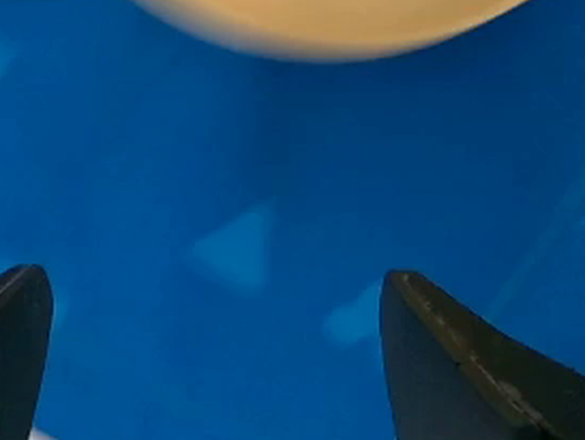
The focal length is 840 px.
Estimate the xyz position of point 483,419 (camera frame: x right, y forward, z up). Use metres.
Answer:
(0.021, 0.094, -0.022)

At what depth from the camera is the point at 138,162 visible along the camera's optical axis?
0.296 m

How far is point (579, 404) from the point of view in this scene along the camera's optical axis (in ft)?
0.292

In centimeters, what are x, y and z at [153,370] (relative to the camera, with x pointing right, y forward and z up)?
(-5.4, 32.2, -5.8)

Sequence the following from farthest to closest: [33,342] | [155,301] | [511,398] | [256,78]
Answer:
1. [155,301]
2. [256,78]
3. [33,342]
4. [511,398]

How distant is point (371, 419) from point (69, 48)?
6.87 inches

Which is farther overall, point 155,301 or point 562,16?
point 155,301

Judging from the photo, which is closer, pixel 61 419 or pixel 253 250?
pixel 253 250

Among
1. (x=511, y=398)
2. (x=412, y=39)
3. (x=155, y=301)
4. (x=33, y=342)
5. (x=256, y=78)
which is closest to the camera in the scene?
(x=511, y=398)

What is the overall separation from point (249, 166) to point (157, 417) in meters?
0.109

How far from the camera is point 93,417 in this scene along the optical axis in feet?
1.089

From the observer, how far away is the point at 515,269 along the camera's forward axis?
29.3cm

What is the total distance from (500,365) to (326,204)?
19.5 cm

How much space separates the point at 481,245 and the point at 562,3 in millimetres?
84

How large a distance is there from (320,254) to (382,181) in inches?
1.36

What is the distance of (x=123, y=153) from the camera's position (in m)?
0.296

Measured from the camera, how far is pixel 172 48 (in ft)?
0.927

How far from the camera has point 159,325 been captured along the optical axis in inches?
12.44

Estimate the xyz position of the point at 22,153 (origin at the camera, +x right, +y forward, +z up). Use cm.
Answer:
(-9.9, 30.0, 2.4)

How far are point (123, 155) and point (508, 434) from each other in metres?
0.231

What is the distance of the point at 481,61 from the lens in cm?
27.2

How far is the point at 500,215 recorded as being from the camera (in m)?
0.288

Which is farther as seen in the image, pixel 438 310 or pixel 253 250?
pixel 253 250
